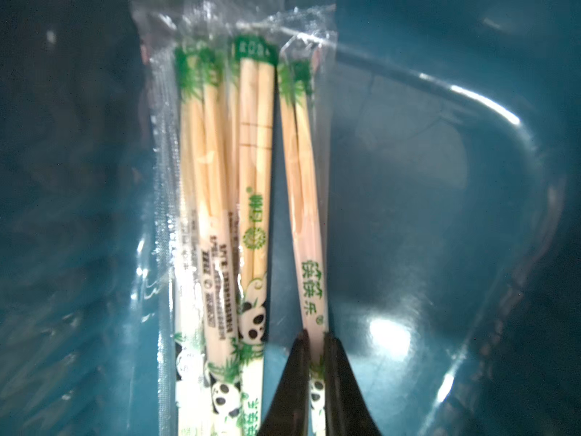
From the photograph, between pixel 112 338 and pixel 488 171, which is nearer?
pixel 488 171

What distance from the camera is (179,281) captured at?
0.316 feet

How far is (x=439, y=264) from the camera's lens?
3.29 inches

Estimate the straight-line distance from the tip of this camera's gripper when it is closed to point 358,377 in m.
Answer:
0.023

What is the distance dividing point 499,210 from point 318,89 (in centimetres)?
7.1

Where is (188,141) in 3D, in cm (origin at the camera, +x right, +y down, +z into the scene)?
(-3.2, -2.2, 8.0)

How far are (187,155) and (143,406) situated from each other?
0.111m

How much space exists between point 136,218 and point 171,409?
0.081m

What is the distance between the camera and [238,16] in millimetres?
72

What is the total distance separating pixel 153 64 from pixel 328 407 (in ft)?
0.359

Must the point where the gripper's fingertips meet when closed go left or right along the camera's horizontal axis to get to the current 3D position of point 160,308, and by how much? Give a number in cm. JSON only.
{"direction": "left", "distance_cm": 6.2}

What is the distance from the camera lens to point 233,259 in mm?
86

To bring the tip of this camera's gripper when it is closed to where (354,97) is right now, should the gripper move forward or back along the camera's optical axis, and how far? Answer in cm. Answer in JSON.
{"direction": "back", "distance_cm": 2.0}

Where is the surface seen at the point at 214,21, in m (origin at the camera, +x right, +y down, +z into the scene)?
(-0.022, -0.054, 0.073)

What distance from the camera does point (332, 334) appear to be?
92 millimetres

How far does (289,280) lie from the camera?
0.094 m

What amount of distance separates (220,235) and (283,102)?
4.4cm

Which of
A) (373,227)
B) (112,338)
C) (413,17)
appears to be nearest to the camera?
(413,17)

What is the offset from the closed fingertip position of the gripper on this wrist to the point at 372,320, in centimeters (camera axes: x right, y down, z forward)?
(2.3, -1.2, -0.2)

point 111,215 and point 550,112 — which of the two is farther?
point 111,215

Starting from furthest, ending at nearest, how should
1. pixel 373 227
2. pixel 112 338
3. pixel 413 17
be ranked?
pixel 112 338 > pixel 373 227 > pixel 413 17

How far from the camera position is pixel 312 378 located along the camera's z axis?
0.297 feet

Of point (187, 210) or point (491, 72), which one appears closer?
point (491, 72)

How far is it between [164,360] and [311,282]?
74 millimetres

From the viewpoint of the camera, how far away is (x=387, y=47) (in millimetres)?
69

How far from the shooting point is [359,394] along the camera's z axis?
6.5 cm

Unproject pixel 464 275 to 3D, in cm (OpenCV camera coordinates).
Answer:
(6.4, 2.0, 8.3)
